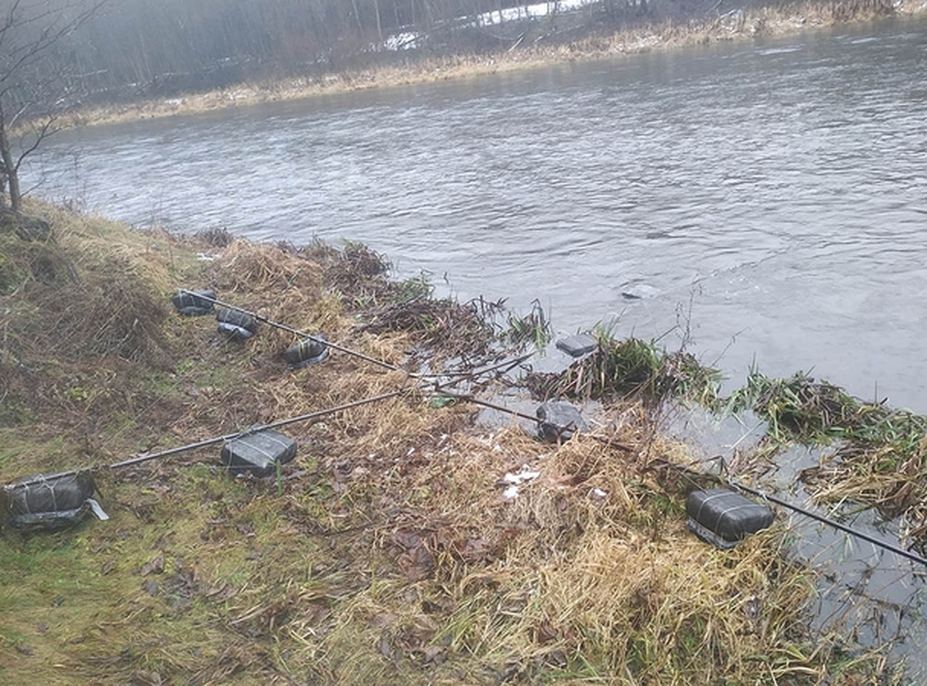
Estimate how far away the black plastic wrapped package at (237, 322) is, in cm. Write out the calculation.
Edge pixels: (217, 324), (258, 324)
Actual size ~ 36.3 cm
Apparent size = 258 - 217 = 41 px
Focal length ~ 720 px
Depth = focal length * actual size / apparent size = 720 * 36.3 / 41 = 637.5 cm
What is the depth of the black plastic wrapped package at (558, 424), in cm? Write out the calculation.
Edge pixels: (537, 425), (587, 425)
Actual size ~ 31.7 cm
Apparent size = 587 - 537 = 50 px
Depth = focal length * actual size / apparent size = 720 * 31.7 / 50 = 456.5 cm
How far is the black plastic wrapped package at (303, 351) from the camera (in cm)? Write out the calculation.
Edge pixels: (284, 358), (327, 346)
Actual size ~ 37.0 cm
Apparent size = sqrt((327 - 284)**2 + (358 - 346)**2) = 45 px
Depth = focal length * actual size / apparent size = 720 * 37.0 / 45 = 592.0 cm
